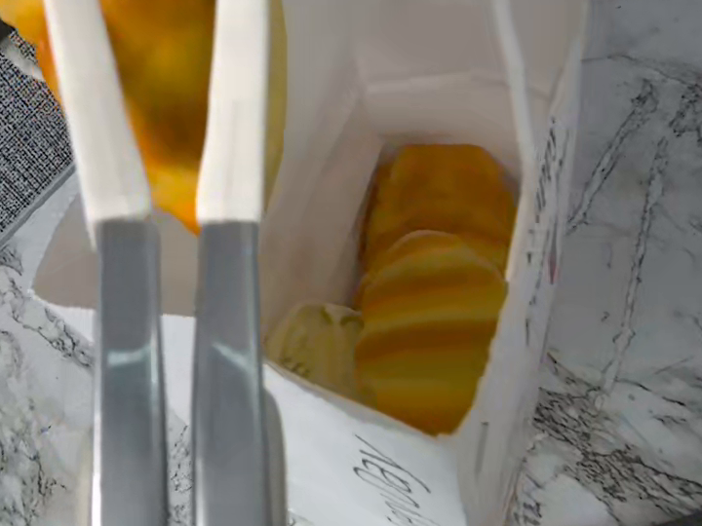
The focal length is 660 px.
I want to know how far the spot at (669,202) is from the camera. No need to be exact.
445 mm
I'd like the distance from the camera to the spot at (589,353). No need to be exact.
410 mm
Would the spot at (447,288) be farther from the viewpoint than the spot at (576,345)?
No
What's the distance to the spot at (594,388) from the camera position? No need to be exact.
401 mm
